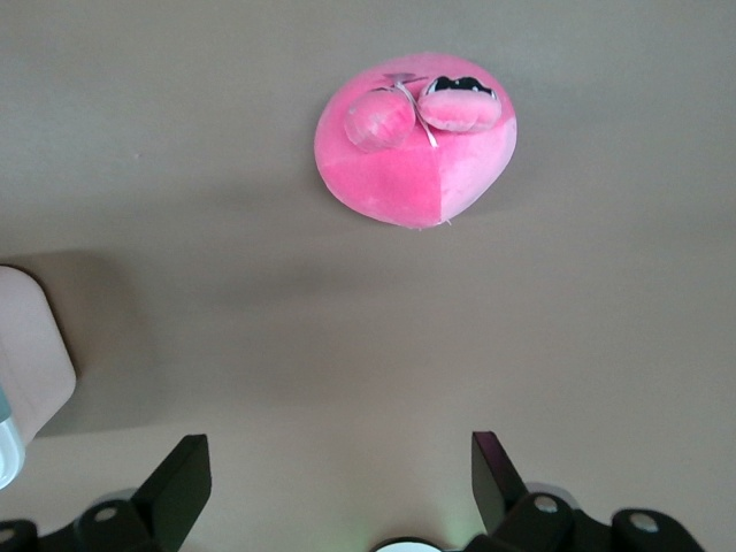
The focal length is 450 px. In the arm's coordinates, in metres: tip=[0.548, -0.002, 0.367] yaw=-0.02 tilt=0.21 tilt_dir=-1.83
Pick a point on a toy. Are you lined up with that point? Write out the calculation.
Toy: at (415, 137)
Spot straight below the gripper: (373, 228)
Error right in the image ≈ 0.036 m
Error up in the image ≈ 0.103 m
Image right, in the arm's axes = (cos(yaw), sin(yaw)) = (cos(-0.02), sin(-0.02)) = (1.000, -0.020)
Image up, in the arm's axes = (-sin(yaw), cos(yaw)) = (0.020, 1.000)
Move = error right × image right + error up × image up = 0.036 × (1.000, -0.020) + 0.103 × (0.020, 1.000) = (0.038, 0.102) m
Target = tip + move = (0.548, -0.002) + (0.038, 0.102) = (0.586, 0.100) m
Distance to move = √(0.038² + 0.102²) = 0.109 m
Lined up (within 0.02 m)? 0.109 ≥ 0.02, so no
